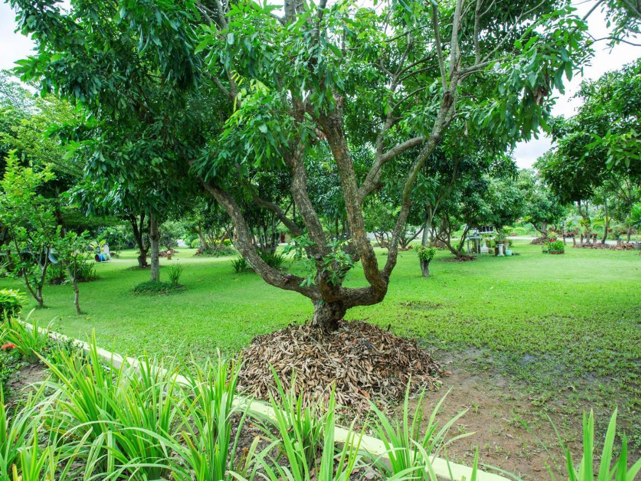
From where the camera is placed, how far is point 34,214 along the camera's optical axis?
18.6ft

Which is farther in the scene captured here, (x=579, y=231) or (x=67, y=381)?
(x=579, y=231)

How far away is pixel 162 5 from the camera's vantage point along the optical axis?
2463 mm

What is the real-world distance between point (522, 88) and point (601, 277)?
28.3 ft

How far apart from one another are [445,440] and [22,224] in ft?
25.2

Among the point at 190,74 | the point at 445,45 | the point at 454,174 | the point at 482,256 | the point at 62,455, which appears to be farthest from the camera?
the point at 482,256

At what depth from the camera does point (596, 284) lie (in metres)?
7.35

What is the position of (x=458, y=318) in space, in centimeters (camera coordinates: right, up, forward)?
(202, -115, 506)

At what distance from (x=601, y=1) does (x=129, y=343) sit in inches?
239

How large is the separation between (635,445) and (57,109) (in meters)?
11.1

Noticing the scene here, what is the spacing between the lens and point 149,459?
1.68 meters

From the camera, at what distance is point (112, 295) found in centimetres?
846

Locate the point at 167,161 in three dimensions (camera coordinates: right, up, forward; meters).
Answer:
(-1.43, 0.74, 3.30)

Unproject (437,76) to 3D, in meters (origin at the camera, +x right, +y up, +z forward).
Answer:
(1.51, 2.11, 4.45)

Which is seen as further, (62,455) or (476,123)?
(476,123)

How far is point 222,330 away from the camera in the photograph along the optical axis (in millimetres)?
4885

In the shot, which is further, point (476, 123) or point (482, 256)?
point (482, 256)

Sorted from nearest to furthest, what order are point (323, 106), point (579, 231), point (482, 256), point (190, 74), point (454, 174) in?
point (323, 106) → point (190, 74) → point (454, 174) → point (482, 256) → point (579, 231)

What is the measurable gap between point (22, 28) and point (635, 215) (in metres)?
10.4

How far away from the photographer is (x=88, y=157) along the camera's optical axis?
304cm

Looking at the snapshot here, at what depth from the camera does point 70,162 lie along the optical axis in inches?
343

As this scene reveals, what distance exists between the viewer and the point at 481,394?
2.71 m

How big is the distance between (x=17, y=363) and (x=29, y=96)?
10.9 meters
